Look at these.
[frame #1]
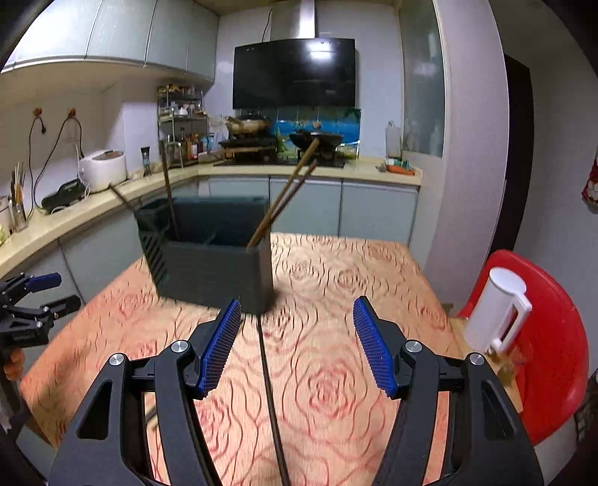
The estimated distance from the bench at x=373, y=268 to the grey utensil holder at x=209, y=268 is 12.5 in.
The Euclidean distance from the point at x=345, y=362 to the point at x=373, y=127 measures 61.2 in.
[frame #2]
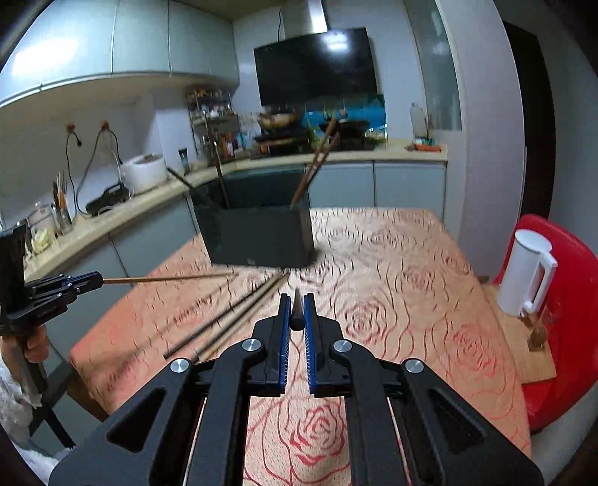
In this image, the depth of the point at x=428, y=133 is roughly 48.0 in.
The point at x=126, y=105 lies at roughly 40.7 in from the camera.
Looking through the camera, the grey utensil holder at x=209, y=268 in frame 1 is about 12.0 in away.
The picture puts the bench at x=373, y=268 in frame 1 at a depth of 17.9 in.
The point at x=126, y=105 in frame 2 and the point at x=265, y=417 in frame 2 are 71.9 in apart.
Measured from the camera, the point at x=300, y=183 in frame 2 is 14.5 in away.
